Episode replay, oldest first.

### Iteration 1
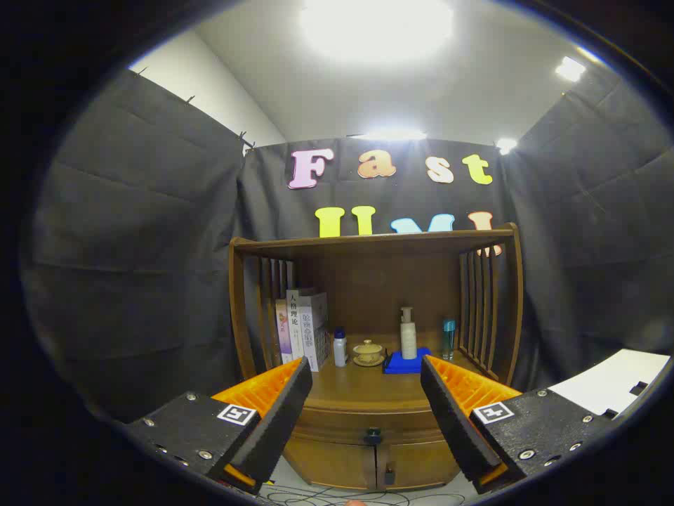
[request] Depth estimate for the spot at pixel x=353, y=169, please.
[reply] 51.9 inches
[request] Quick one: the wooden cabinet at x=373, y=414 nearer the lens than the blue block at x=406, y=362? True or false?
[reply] True
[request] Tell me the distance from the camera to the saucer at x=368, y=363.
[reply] 22.4 inches

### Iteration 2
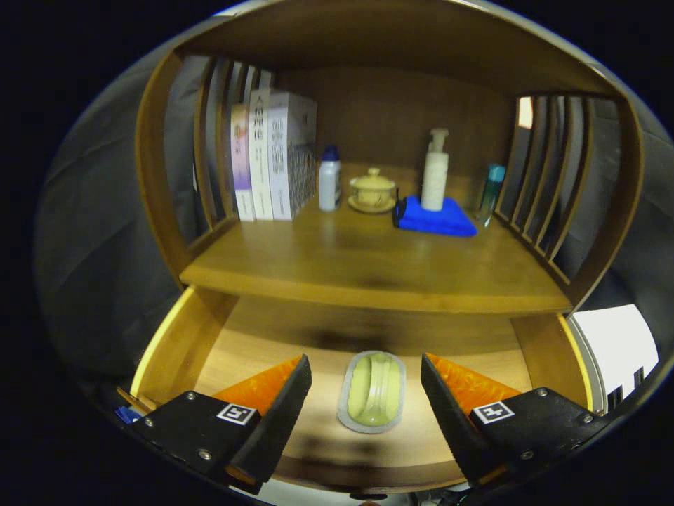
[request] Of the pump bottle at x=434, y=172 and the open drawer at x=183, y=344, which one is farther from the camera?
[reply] The pump bottle
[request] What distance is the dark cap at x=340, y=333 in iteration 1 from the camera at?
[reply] 23.6 inches
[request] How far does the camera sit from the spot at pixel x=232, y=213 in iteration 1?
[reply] 45.7 inches
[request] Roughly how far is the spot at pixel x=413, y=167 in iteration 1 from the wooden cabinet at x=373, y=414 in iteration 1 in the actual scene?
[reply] 56.8 inches
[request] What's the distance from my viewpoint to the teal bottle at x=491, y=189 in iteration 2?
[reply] 14.2 inches
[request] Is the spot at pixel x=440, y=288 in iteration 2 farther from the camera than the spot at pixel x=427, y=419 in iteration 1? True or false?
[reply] False
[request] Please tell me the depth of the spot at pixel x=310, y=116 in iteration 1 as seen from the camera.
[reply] 97.0 inches
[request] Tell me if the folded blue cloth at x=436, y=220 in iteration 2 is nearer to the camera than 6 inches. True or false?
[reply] False
